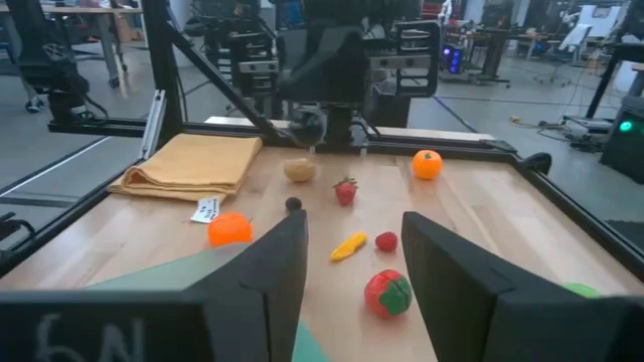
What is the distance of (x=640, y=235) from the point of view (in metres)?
1.945

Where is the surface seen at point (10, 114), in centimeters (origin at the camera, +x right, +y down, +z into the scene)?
(-307.2, -63.1, 317.9)

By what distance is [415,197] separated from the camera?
53.6 centimetres

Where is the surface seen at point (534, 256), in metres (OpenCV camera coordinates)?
(0.273, 0.101, 0.410)

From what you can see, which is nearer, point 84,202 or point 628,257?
point 628,257

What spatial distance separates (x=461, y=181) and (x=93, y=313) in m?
0.628

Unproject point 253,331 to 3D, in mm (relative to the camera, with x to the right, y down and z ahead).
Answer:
(-13, 29, 60)

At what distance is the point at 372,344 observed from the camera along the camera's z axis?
11.30 inches

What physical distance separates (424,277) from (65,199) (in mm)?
2389

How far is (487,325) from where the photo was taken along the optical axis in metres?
0.061

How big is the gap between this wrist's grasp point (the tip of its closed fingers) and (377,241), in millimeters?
312

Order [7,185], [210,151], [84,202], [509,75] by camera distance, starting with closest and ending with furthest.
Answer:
[84,202] < [210,151] < [7,185] < [509,75]

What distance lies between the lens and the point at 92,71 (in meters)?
4.292

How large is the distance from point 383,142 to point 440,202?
0.749ft

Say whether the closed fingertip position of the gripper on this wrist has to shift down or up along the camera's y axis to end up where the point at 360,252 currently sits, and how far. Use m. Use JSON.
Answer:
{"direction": "down", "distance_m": 0.074}

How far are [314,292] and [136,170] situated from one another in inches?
13.18

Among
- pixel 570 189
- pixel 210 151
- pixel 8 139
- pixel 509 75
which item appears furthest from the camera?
pixel 509 75

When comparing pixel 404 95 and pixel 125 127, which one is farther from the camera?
pixel 125 127

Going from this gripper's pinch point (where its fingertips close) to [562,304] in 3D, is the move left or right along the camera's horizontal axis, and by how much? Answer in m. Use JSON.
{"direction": "right", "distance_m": 0.024}

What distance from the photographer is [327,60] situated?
23.5cm

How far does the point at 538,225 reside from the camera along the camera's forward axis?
477 millimetres

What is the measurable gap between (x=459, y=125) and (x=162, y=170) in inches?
137.93

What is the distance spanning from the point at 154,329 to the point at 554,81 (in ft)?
21.440

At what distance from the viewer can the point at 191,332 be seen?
0.122 feet

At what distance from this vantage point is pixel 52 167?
2.278 meters

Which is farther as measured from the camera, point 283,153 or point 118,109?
point 118,109

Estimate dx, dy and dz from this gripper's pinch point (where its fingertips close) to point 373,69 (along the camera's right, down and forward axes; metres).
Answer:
(0.033, -0.107, 0.155)
